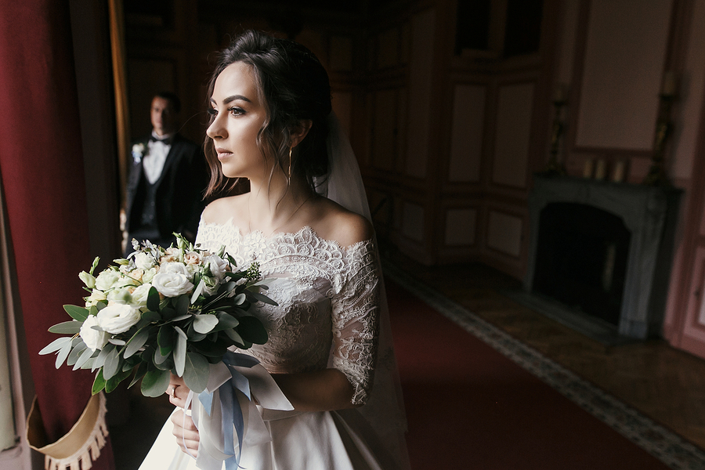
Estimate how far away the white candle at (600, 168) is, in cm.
456.2
